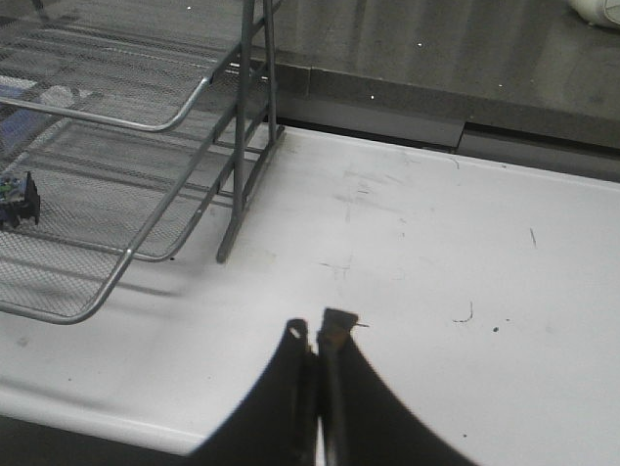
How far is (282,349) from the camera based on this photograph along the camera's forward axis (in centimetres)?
9.6

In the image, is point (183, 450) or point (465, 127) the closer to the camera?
point (183, 450)

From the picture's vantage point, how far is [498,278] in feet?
1.69

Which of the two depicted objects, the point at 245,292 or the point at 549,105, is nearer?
the point at 245,292

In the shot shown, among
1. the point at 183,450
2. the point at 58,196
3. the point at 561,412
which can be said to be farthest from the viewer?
the point at 58,196

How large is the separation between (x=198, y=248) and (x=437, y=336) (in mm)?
253

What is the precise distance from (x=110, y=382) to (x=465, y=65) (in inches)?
24.47

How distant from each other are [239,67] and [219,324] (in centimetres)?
24.0

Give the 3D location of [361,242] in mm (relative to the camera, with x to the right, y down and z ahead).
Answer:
(57, 10, 536)

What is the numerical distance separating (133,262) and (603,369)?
44.9cm

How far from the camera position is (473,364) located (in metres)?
0.43

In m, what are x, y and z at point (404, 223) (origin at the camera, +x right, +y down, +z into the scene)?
(0.111, -0.011, 0.569)

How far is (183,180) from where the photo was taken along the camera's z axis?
0.40 meters

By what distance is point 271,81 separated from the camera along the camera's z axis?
1.857 ft

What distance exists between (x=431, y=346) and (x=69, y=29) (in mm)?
488

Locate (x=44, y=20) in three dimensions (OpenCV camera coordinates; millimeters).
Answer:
(-286, -229, 517)

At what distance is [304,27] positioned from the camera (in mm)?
757

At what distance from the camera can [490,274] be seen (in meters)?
0.52

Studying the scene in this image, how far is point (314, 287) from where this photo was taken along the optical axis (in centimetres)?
47.9

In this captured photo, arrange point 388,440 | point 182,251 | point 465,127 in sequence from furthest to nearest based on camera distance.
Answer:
point 465,127, point 182,251, point 388,440

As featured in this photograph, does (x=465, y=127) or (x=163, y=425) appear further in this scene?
(x=465, y=127)

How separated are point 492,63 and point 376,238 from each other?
0.37m

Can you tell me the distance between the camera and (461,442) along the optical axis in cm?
37.4
